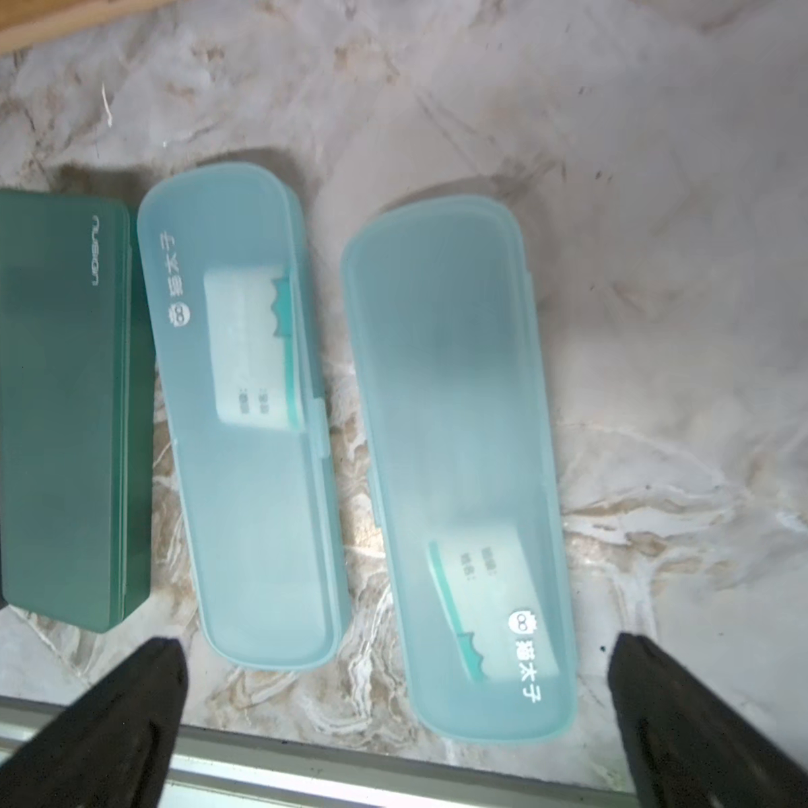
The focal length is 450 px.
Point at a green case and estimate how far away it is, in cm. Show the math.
Location: (71, 315)
Opposite edges: (69, 196), (82, 626)
Apparent size = √((82 − 69)² + (626 − 196)²) = 430 px
Physical size ≈ 19.2 cm
Depth = focal length × physical size ÷ apparent size = 450 × 19.2 ÷ 430 = 20.1 cm
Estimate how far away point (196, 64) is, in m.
0.204
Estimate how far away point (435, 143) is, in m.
0.188
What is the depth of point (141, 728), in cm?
8.2
